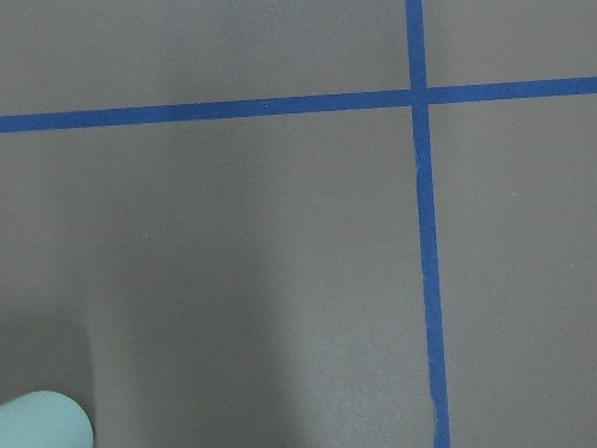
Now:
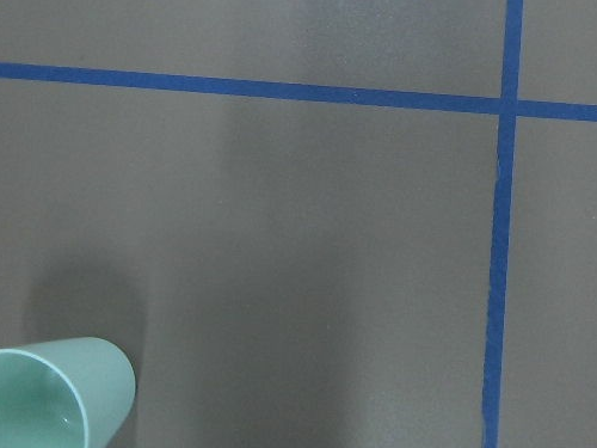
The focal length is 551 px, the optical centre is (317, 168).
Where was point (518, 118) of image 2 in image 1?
[430, 107]
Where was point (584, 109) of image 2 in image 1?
[493, 88]
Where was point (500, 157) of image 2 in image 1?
[418, 147]
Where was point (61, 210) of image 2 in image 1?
out of view
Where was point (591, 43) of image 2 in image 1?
[492, 21]
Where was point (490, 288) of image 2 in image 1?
[424, 276]
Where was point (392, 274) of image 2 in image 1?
[328, 278]
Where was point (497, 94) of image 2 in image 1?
[407, 86]
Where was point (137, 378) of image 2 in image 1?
[93, 420]
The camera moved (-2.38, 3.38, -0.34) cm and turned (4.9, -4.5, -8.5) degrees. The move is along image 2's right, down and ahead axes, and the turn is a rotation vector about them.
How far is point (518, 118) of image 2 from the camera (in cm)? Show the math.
In image 1: (430, 107)
Lens distortion: small
With the camera's turn undone = (430, 107) rotated by (-4.9, 4.5, 8.5) degrees = (480, 174)
Shift in y = 174 - 118 = 56 px
Pixels from centre = 174 - 168 = 6 px
Depth = (focal length * move down - pixels from centre * move ahead) / shift = (551 * 3.38 - 6 * (-0.34)) / 56 = (1862.38 - (-2.04)) / 56 = 1864.42 / 56 = 33.3 cm
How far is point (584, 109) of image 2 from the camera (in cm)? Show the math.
In image 1: (493, 88)
Lens distortion: small
With the camera's turn undone = (493, 88) rotated by (-4.9, 4.5, 8.5) degrees = (547, 165)
Shift in y = 165 - 109 = 56 px
Pixels from centre = 165 - 168 = -3 px
Depth = (focal length * move down - pixels from centre * move ahead) / shift = (551 * 3.38 - (-3) * (-0.34)) / 56 = (1862.38 - 1.02) / 56 = 1861.36 / 56 = 33.2 cm
